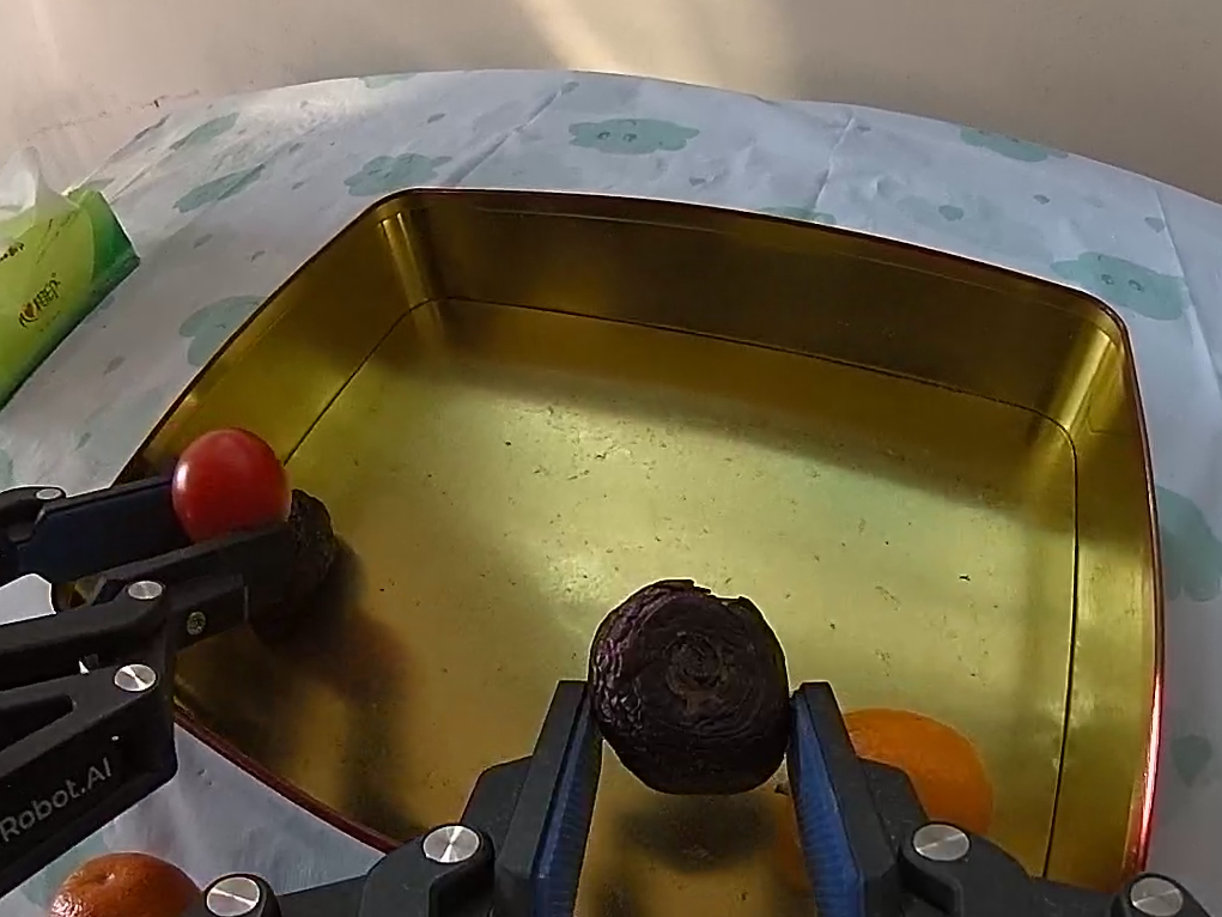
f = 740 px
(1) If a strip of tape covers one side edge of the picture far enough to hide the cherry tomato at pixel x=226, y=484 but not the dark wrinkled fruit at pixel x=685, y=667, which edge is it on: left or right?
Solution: left
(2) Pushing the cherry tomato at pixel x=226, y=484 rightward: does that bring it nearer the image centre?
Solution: yes
